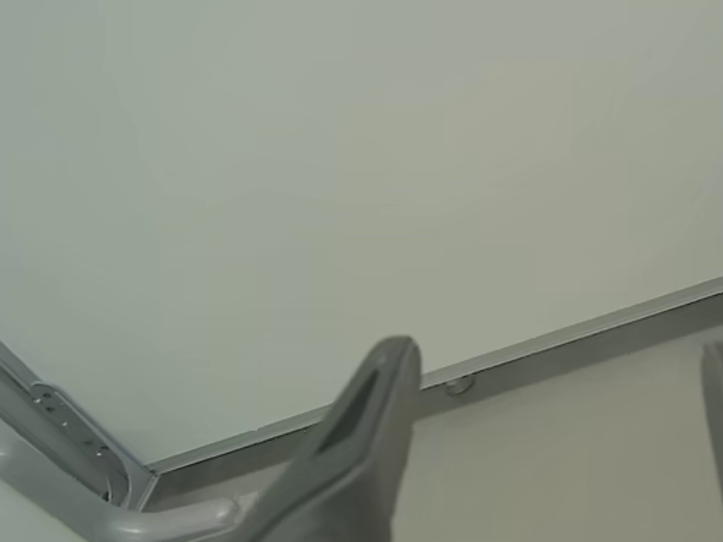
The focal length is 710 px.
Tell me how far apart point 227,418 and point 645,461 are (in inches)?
19.08

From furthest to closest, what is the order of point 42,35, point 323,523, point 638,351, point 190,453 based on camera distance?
point 190,453 → point 638,351 → point 42,35 → point 323,523

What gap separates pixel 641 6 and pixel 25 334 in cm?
70.5

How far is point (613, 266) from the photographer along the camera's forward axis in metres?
0.68

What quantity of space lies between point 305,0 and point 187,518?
20.97 inches

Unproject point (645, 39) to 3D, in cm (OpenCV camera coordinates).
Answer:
(23.3, -19.4, 55.9)

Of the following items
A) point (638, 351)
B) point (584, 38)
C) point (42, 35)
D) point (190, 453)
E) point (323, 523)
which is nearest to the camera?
point (323, 523)

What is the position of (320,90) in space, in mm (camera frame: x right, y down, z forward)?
(-32, -154, 638)

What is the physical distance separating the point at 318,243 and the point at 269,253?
0.167 ft

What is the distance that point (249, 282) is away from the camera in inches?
30.01

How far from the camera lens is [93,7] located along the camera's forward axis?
24.92 inches

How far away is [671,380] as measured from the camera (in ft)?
2.25

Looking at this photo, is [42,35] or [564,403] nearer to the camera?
[42,35]

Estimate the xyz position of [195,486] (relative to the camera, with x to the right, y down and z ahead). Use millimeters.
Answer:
(-205, 277, 964)

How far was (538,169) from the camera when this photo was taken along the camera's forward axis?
0.64 metres

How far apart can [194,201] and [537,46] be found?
0.35 m

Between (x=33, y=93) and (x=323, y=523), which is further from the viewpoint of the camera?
(x=33, y=93)

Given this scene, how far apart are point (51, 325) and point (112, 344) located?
61 millimetres

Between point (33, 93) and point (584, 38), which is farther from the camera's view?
point (33, 93)

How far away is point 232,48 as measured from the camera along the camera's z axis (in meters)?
0.63

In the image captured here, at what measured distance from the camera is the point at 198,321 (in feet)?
2.63

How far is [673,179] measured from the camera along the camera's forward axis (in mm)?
618

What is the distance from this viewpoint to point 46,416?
2.914 ft
